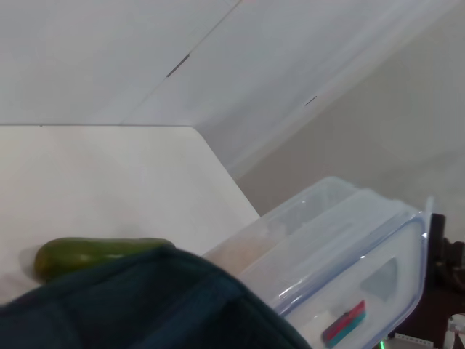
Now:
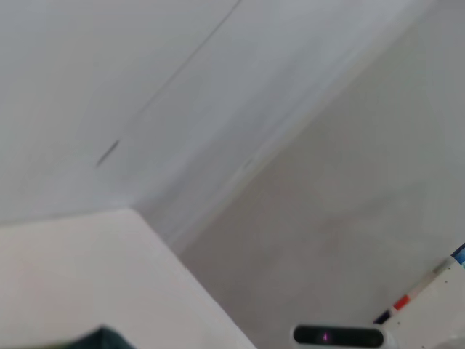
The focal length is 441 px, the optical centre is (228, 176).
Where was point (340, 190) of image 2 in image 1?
[408, 137]
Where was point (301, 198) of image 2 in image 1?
[364, 141]
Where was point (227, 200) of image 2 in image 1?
[285, 135]
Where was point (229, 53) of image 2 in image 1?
out of view
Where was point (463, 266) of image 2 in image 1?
out of view
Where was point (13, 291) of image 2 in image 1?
[82, 188]
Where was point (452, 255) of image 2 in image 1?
out of view
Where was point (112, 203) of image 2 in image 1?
[176, 119]
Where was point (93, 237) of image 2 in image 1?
[157, 150]
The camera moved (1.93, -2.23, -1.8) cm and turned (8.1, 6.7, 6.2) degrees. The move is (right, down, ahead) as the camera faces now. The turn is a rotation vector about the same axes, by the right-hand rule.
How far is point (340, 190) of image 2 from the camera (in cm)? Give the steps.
Match in image 1: (408, 137)
Lens distortion: small
Corrected for the turn = (408, 137) rotated by (-8.1, -6.7, -6.2) degrees = (348, 184)
Parallax in x = 348 - 340 = 8 px, too small to triangulate
Estimated depth: about 169.9 cm
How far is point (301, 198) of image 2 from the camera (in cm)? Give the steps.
Match in image 1: (364, 141)
Lens distortion: small
Corrected for the turn = (364, 141) rotated by (-8.1, -6.7, -6.2) degrees = (308, 192)
Parallax in x = 308 - 301 = 7 px, too small to triangulate
Estimated depth: about 173.3 cm
